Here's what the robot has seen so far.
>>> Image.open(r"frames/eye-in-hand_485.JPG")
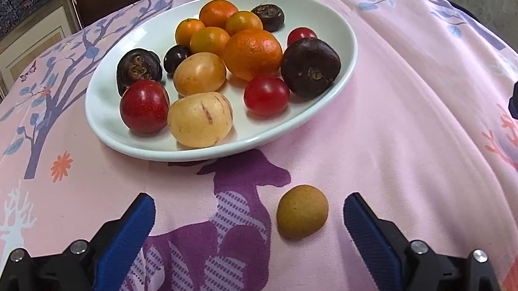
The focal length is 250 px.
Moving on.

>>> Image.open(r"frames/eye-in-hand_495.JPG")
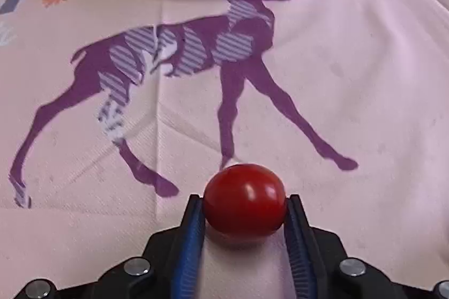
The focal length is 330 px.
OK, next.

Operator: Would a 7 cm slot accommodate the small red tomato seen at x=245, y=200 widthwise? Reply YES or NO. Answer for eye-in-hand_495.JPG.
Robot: YES
